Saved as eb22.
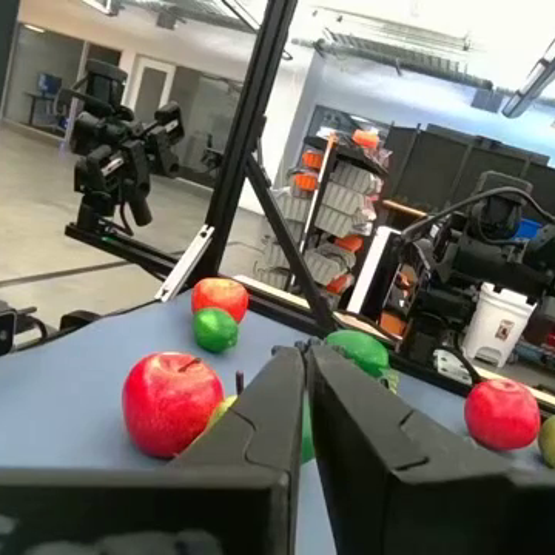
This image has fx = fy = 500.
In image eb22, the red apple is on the left.
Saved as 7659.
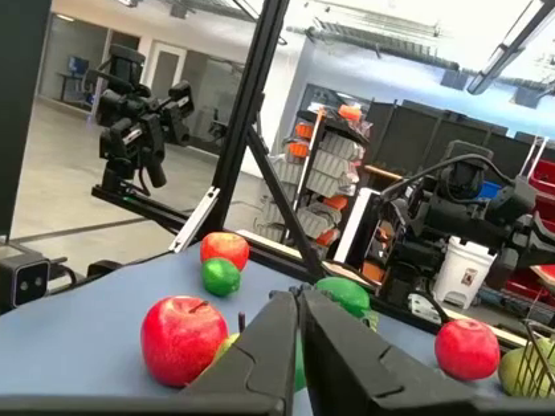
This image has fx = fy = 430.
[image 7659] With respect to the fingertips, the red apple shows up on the left side of the frame.
